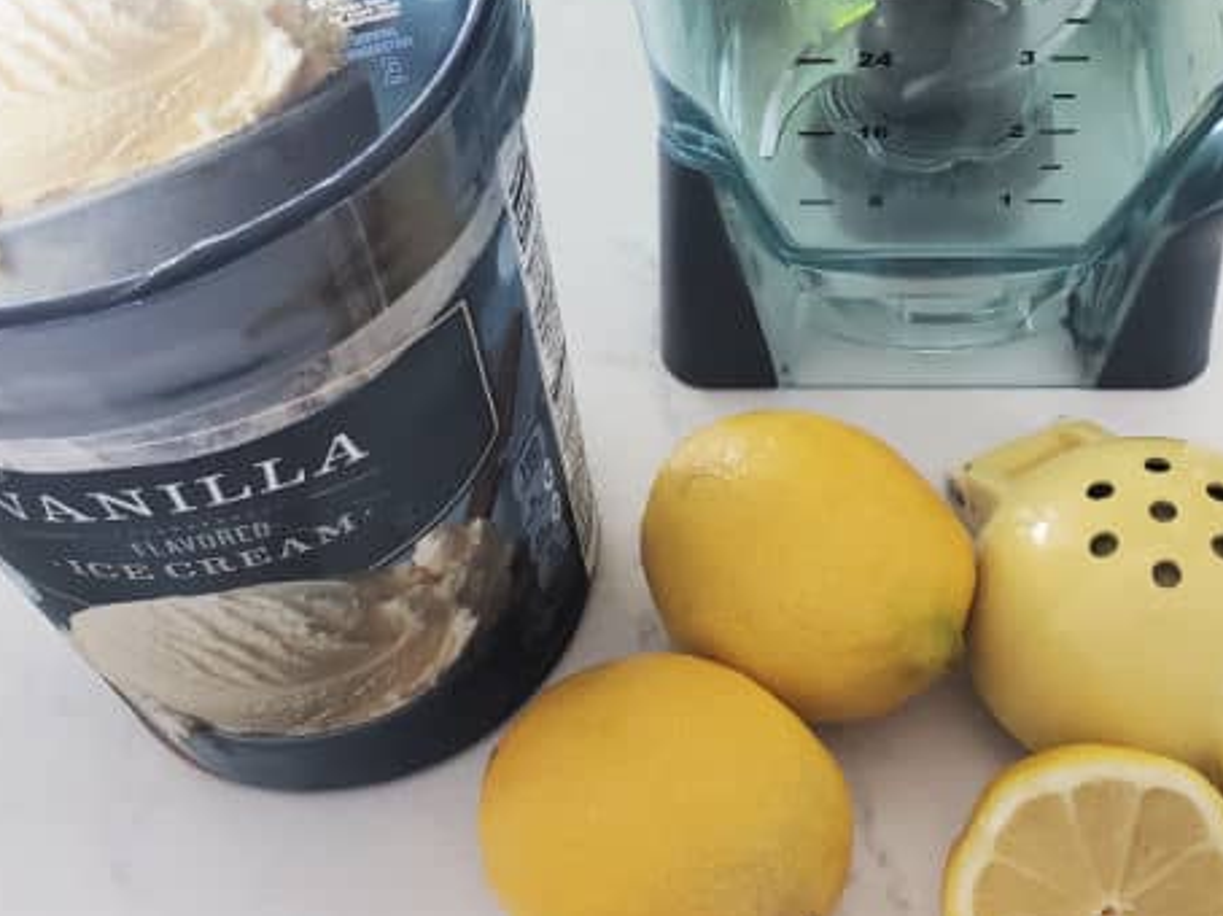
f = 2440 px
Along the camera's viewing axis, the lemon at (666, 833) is 43.7 cm out.
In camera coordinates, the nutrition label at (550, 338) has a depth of 46.7 cm.
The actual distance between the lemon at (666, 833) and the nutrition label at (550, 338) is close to 9.8 cm.
